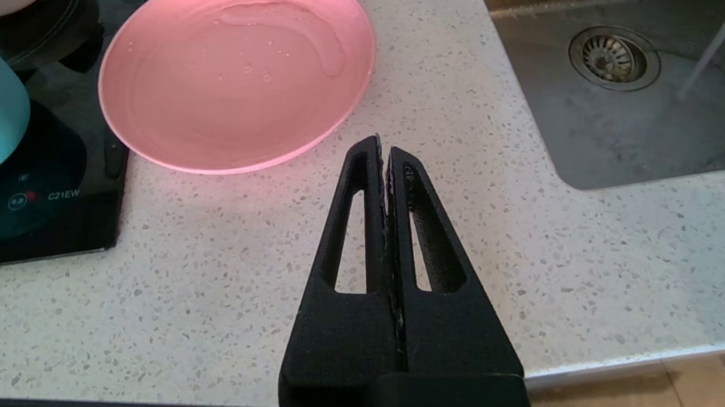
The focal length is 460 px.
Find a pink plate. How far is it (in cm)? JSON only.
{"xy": [239, 63], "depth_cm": 37.0}
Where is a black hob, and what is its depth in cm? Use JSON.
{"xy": [36, 212], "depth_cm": 31.2}
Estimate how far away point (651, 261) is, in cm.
26.3
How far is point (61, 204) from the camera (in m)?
0.313
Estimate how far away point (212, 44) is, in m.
0.382
